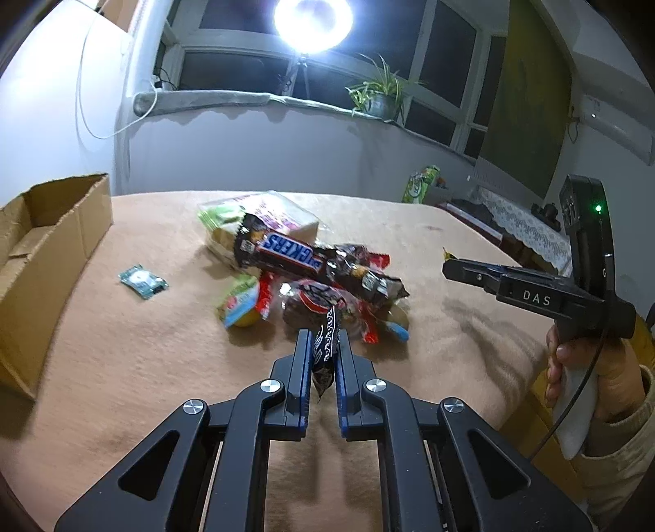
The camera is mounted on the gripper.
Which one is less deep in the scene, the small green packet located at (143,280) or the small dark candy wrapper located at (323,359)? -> small dark candy wrapper
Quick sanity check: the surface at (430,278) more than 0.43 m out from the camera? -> No.
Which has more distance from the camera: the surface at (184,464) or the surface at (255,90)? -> surface at (255,90)
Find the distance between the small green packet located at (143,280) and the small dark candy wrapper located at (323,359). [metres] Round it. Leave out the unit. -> 0.16
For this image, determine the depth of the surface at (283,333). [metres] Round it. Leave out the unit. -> 0.17
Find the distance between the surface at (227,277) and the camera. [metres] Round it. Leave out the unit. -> 0.20
